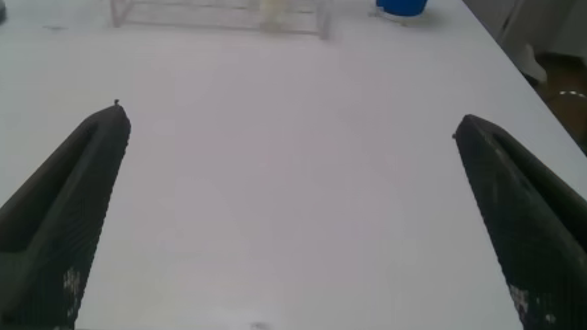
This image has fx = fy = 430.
depth to the spot at pixel x=135, y=134:
33.1 cm
the spot at pixel x=248, y=202 camera depth:
29.4 cm
lens-to-spot at pixel x=202, y=248 distance:
26.3 cm
depth to the spot at pixel x=365, y=147:
34.8 cm
3D dist the spot at pixel x=248, y=202 to the spot at pixel x=534, y=109:
29.0 cm
range to the spot at pixel x=248, y=108:
37.1 cm
camera proximity the spot at pixel x=534, y=109 vs the spot at pixel x=171, y=216:
The spot at pixel x=171, y=216
